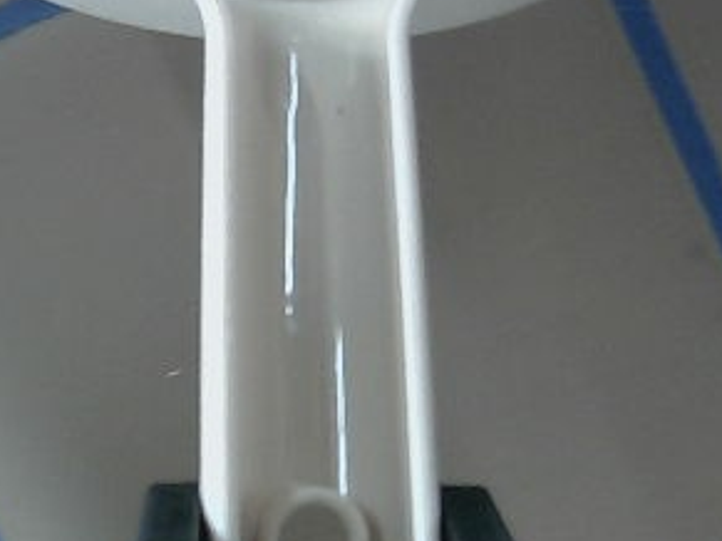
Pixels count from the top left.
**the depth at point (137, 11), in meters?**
0.186

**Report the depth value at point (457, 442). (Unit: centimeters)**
33.8

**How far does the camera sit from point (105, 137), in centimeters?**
33.2

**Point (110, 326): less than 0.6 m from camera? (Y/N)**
Y

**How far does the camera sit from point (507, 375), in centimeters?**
34.1

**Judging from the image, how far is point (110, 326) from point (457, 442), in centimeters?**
10.7

